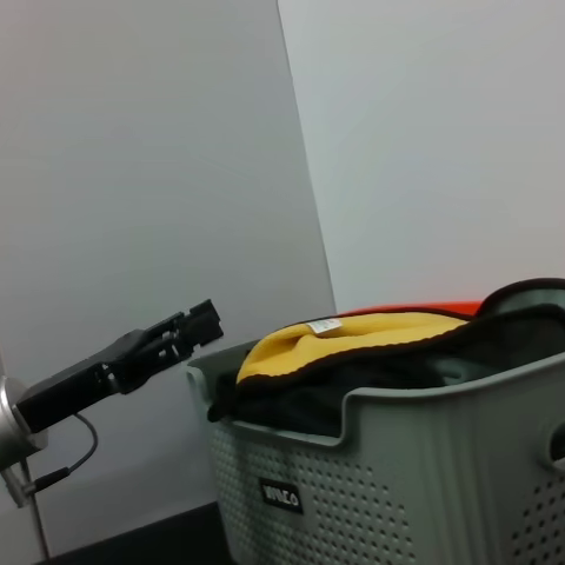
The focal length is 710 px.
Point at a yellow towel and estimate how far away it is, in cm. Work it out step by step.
Position in the image: (292, 347)
Endpoints: (244, 361), (433, 313)
Size in the image = √((433 - 244)² + (361 - 313)²) = 195 px
Actual size ≈ 16.1 cm
Distance from the camera = focal length × actual size / size in the image = 710 × 16.1 / 195 = 58.6 cm
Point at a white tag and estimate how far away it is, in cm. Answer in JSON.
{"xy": [320, 326], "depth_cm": 55.5}
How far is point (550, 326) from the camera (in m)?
0.48
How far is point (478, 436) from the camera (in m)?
0.39
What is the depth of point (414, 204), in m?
0.73
